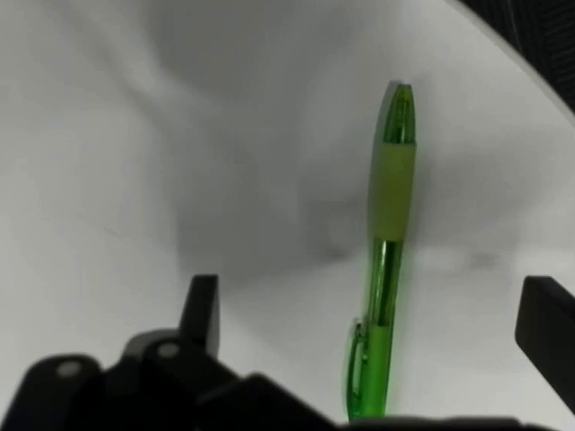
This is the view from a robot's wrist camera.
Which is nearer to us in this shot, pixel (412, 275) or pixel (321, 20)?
pixel (321, 20)

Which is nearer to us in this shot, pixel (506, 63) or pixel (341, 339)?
pixel (506, 63)

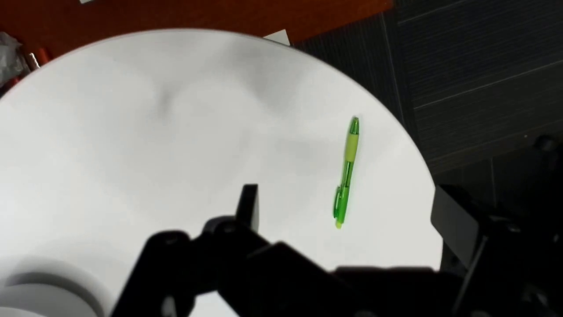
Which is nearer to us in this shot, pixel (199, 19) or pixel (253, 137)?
pixel (253, 137)

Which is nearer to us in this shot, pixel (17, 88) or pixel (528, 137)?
pixel (17, 88)

